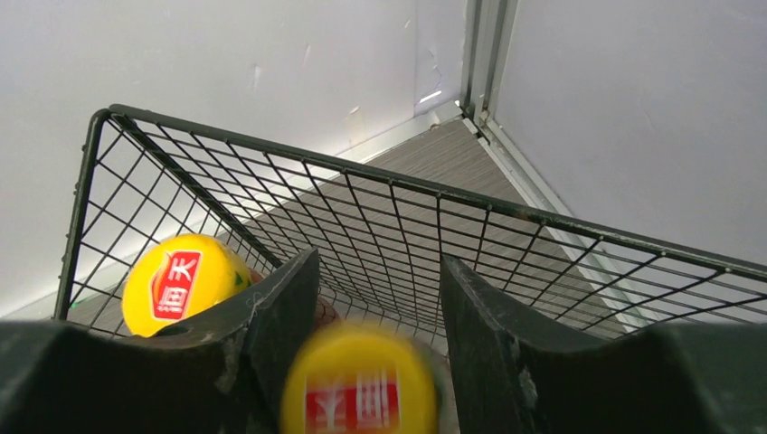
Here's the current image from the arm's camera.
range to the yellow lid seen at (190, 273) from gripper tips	6.6cm
